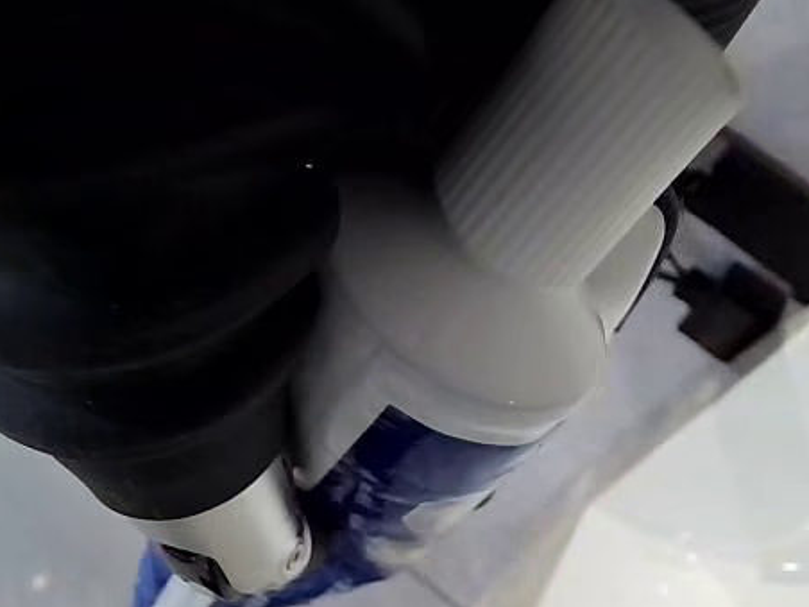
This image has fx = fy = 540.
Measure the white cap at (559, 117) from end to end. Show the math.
Actual size ≈ 2.2 cm
Edges: (509, 71), (652, 201)
Size in the image = √((652 − 509)² + (201 − 71)²) = 193 px
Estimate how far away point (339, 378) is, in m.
0.080
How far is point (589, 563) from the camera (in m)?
0.401
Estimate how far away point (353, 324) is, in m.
0.073
